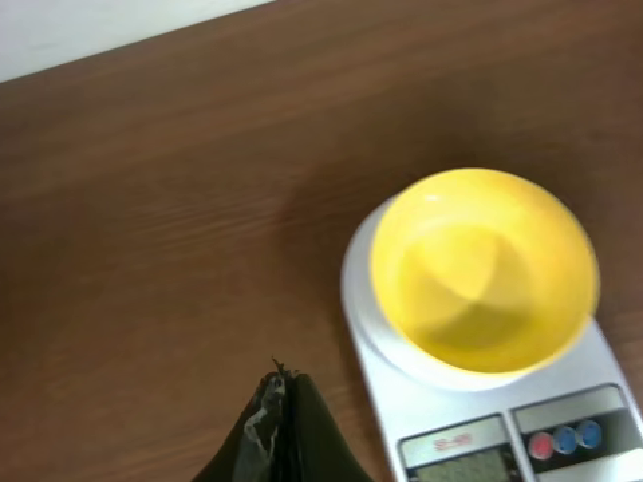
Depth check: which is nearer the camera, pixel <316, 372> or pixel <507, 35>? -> pixel <316, 372>
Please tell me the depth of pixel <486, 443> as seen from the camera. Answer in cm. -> around 27.1 centimeters
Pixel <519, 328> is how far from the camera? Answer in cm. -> around 27.1 centimeters
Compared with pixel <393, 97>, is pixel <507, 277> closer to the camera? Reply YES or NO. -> YES
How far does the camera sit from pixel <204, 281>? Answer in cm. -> around 34.5 centimeters
